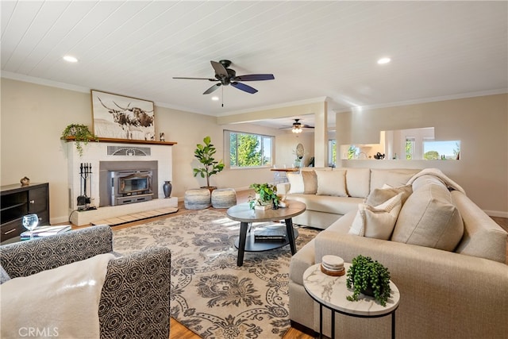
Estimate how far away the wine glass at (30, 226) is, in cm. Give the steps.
Edge pixels: (30, 214), (30, 239)
True size ~ 21.1 cm
Size in pixels = 239 - 214 = 25 px
Focal length ~ 230 px
Distance from the camera = focal length * true size / size in pixels = 230 * 21.1 / 25 = 194.1 cm
